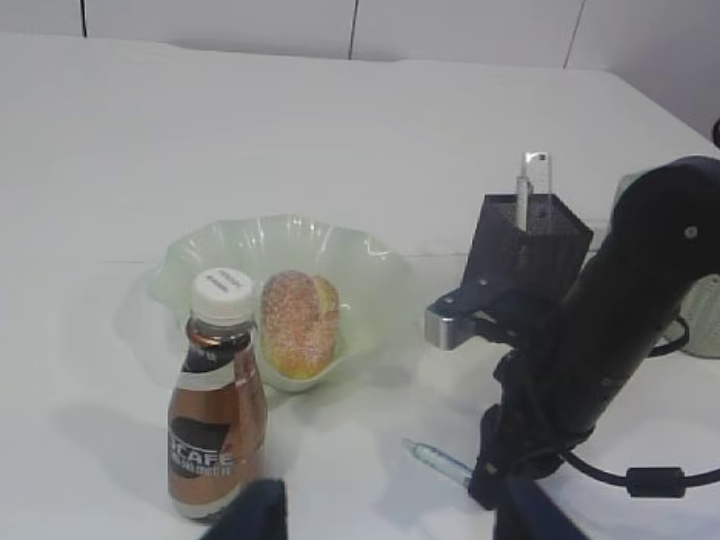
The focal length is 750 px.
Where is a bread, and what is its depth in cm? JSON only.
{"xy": [300, 303], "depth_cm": 56.8}
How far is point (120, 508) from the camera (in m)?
0.473
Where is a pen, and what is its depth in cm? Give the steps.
Pixel: (423, 451)
Opposite edges: (402, 438), (469, 479)
Size in pixels = sqrt((469 - 402)^2 + (479 - 438)^2) = 79 px
Actual size ≈ 5.9 cm
Distance from the camera = focal length * actual size / size in pixels = 750 * 5.9 / 79 = 56.0 cm
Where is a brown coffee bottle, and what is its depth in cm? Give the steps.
Pixel: (217, 408)
Opposite edges: (173, 394), (263, 394)
Size in pixels = 263 - 173 = 90 px
Actual size ≈ 5.0 cm
Distance from the camera = focal length * actual size / size in pixels = 750 * 5.0 / 90 = 41.7 cm
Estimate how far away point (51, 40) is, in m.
1.090
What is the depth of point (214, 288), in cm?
38.9
